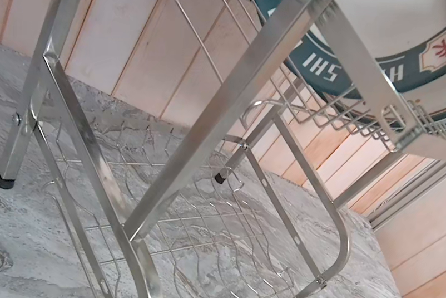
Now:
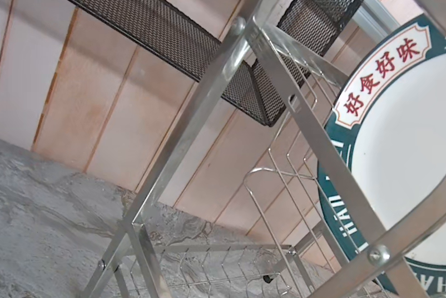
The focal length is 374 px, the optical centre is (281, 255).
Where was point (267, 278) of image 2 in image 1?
[219, 178]
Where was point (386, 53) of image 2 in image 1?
out of view
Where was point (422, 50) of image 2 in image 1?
out of view
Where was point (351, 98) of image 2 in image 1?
out of view
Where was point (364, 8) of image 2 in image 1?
out of view
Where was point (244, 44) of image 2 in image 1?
out of view
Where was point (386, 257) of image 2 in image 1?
out of view
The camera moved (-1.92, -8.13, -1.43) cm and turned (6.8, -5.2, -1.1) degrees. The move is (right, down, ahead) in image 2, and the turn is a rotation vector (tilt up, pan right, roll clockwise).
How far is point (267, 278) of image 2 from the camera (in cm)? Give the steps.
In image 1: (219, 178)
Lens distortion: small, but non-square pixels can throw off triangulation
Depth by eye ≈ 64.1 cm
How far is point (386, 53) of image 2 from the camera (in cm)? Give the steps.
In image 1: out of view, so can't triangulate
Depth by eye ≈ 28.9 cm
